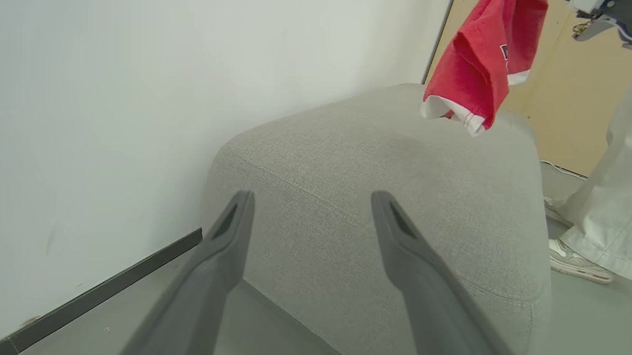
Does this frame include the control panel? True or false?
false

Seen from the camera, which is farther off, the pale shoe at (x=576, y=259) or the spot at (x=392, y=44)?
the spot at (x=392, y=44)

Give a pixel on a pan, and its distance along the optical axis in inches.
not found

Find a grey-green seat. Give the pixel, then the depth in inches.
(x=368, y=159), 18.7 inches

